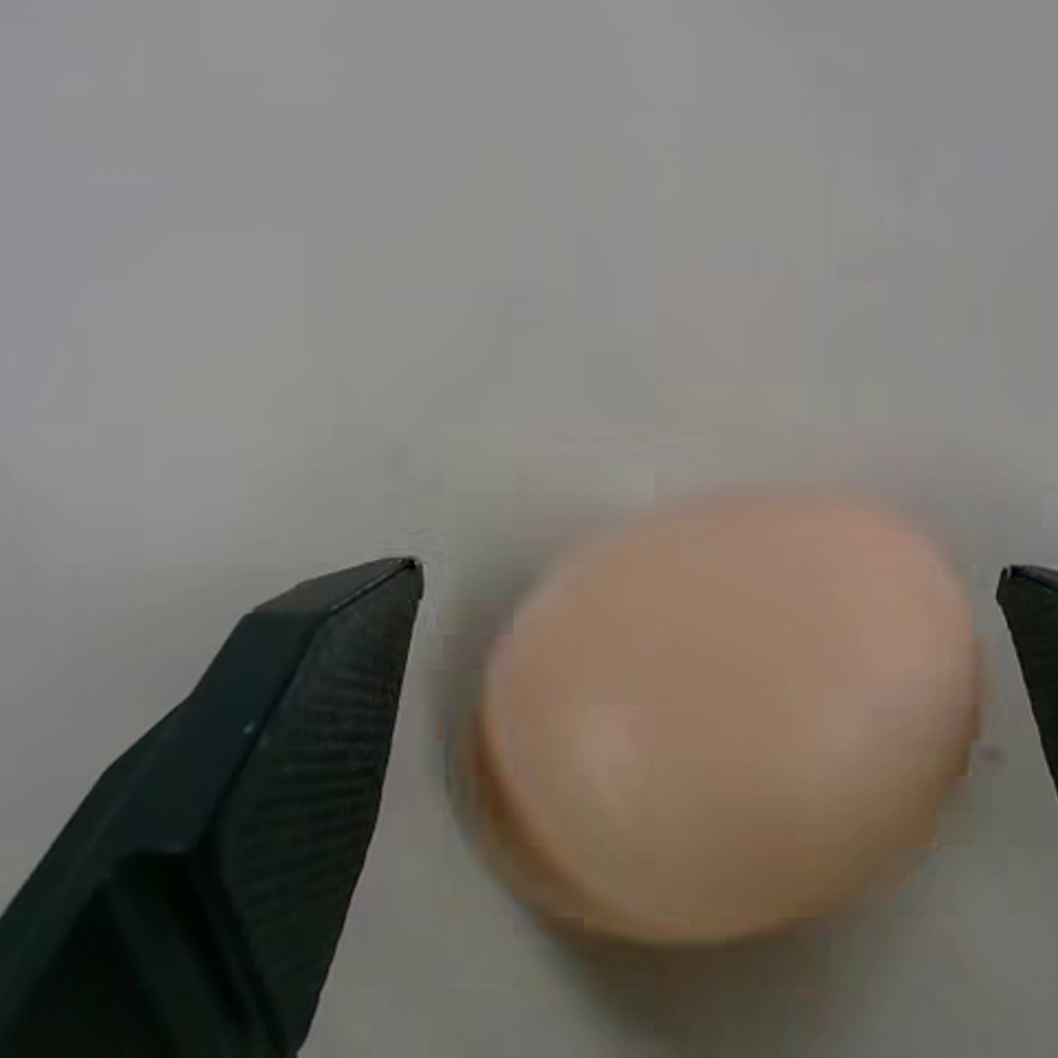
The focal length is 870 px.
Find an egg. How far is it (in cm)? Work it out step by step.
Location: (715, 739)
Opposite edges: (468, 782), (977, 655)
Apparent size = √((977 − 468)² + (782 − 655)²) = 525 px
Physical size ≈ 5.3 cm
Distance from the camera = focal length × physical size / apparent size = 870 × 5.3 / 525 = 8.8 cm
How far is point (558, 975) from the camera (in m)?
0.082
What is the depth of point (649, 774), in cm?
8.1
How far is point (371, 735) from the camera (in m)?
0.080
